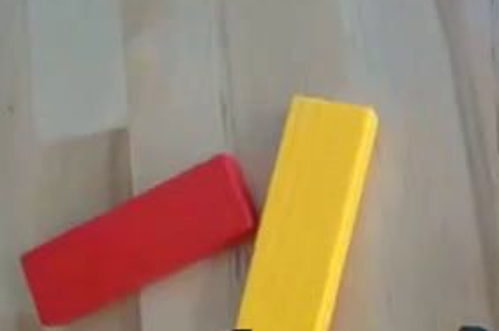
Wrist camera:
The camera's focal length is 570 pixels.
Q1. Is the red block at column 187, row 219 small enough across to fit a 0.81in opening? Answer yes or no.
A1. no

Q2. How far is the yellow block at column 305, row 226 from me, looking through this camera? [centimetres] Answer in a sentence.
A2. The yellow block at column 305, row 226 is at a depth of 19.1cm.

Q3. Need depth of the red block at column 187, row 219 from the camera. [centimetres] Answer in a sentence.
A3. The camera is separated from the red block at column 187, row 219 by 20.2cm.

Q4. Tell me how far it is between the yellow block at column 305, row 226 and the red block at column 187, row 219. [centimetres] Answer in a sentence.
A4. Taking depth into account, the yellow block at column 305, row 226 and the red block at column 187, row 219 are 4.3cm apart.

